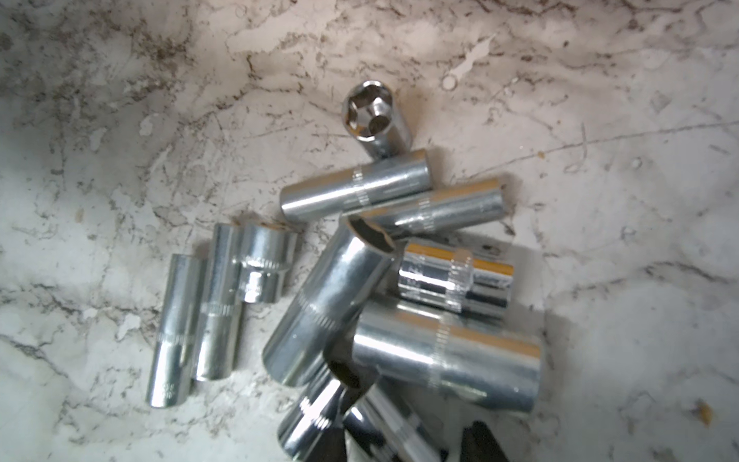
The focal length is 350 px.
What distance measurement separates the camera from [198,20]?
0.489 feet

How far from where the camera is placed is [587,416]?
0.086 meters

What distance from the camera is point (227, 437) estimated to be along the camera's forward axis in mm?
118

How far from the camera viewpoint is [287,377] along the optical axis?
0.338 feet

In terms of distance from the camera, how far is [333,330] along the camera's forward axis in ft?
0.331

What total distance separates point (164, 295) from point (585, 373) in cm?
13.2

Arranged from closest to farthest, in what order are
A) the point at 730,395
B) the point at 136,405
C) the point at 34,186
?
the point at 730,395 → the point at 136,405 → the point at 34,186

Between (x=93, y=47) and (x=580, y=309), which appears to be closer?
(x=580, y=309)

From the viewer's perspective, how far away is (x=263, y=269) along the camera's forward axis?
11.0 centimetres

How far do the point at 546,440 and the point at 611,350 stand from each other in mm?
29

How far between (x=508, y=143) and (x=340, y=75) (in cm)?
6.1

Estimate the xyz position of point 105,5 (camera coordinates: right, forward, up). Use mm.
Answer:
(-112, 168, 89)

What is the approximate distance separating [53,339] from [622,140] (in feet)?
0.697

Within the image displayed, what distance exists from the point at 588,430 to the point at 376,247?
0.240 ft

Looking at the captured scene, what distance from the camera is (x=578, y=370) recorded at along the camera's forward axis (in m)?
0.088

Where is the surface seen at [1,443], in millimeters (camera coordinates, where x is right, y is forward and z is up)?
(-144, 149, -79)

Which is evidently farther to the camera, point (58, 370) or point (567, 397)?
point (58, 370)

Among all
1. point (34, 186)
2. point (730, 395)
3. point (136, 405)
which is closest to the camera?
point (730, 395)

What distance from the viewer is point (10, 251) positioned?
16.3cm

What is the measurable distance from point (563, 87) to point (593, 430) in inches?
3.57

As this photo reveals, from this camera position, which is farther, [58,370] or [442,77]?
[58,370]

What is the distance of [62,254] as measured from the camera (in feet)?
0.503

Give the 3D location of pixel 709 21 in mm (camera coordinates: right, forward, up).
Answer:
(94, 90, 54)
